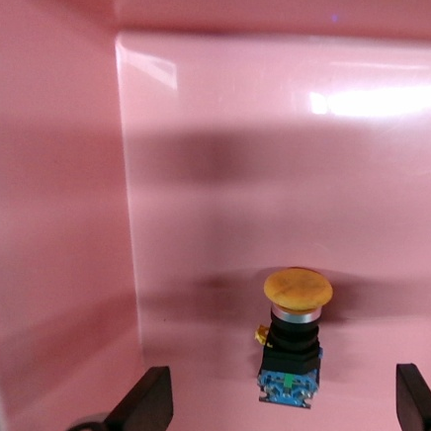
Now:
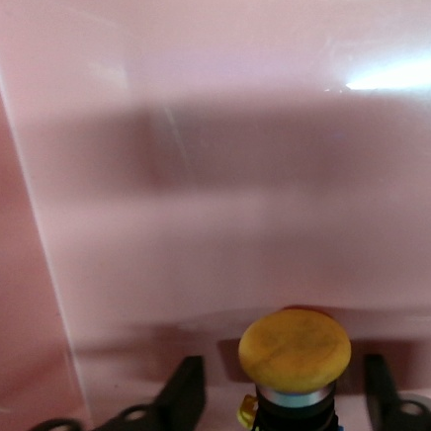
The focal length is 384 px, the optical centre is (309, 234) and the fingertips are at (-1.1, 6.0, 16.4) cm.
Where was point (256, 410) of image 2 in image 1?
[267, 333]
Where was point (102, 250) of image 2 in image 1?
[169, 223]
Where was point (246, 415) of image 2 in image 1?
[261, 336]
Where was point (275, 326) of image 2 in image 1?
[286, 276]
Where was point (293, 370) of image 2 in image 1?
[299, 297]
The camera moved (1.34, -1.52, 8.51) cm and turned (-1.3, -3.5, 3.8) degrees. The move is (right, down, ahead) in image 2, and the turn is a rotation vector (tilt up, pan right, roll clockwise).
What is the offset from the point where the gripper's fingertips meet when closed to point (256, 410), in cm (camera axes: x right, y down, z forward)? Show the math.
Same point in image 1: (267, 333)
Lens distortion: small
Corrected for the turn = (267, 333) rotated by (1.3, 3.5, -3.8) degrees = (297, 325)
Shift in y = 325 - 410 = -85 px
Pixels from centre = 325 - 234 = 91 px
Depth = (focal length * move down - pixels from centre * move ahead) / shift = (384 * (-1.52) - 91 * 8.51) / (-85) = (-583.68 - 774.41) / (-85) = -1358.09 / (-85) = 16.0 cm
Right of the camera = (x - centre x) * depth / focal length = (256 - 309) * 16.0 / 384 = -2.2 cm
Down from the camera = (y - centre y) * depth / focal length = (410 - 234) * 16.0 / 384 = 7.3 cm
Offset = (right, down, depth) - fingertips = (-2.2, 7.3, 16.0) - (-1.1, 6.0, 16.4) = (-1.1, 1.3, -0.4) cm
Between the fingers? maybe
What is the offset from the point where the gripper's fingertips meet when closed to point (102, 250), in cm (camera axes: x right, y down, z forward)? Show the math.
Same point in image 1: (169, 223)
Lens distortion: small
Corrected for the turn = (169, 223) rotated by (1.3, 3.5, -3.8) degrees = (194, 223)
Shift in x = 194 - 102 = 92 px
Pixels from centre = 194 - 309 = -115 px
Depth = (focal length * move right - pixels from centre * move ahead) / shift = (384 * 1.34 - (-115) * 8.51) / 92 = (514.56 - (-978.65)) / 92 = 1493.21 / 92 = 16.2 cm
Right of the camera = (x - centre x) * depth / focal length = (102 - 309) * 16.2 / 384 = -8.7 cm
Down from the camera = (y - centre y) * depth / focal length = (250 - 234) * 16.2 / 384 = 0.7 cm
Offset = (right, down, depth) - fingertips = (-8.7, 0.7, 16.2) - (-1.1, 6.0, 16.4) = (-7.6, -5.3, -0.2) cm
Between the fingers? no
